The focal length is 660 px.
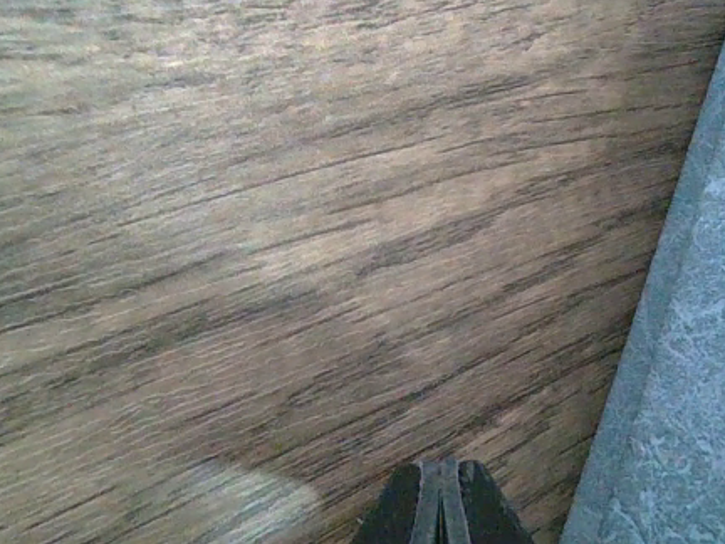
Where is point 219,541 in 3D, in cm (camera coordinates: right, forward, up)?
(-1.8, 8.5, -3.4)

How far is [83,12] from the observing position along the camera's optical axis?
7.2 centimetres

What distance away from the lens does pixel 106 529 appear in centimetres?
7.9

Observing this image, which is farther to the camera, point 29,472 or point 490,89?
point 490,89

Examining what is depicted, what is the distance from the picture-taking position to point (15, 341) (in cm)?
7.3

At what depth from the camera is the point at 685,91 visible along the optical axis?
0.383 feet

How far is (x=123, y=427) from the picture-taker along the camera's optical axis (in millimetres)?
79

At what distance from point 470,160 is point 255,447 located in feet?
0.164

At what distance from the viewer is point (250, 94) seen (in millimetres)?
81

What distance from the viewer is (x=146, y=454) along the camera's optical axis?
80mm

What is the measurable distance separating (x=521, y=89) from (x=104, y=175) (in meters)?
0.061

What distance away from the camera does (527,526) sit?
0.359 feet

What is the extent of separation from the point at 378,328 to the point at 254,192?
0.025 metres

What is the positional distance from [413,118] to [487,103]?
0.043 ft

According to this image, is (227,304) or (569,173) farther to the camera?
(569,173)

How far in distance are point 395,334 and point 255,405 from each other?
0.84 inches

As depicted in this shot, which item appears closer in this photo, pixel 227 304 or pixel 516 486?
pixel 227 304

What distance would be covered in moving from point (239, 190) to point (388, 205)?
2.1cm

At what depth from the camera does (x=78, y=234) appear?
7.4cm

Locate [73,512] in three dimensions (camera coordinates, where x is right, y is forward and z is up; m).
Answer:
(-0.032, 0.077, -0.027)

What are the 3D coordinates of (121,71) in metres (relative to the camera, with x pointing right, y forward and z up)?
(-0.026, 0.075, 0.022)
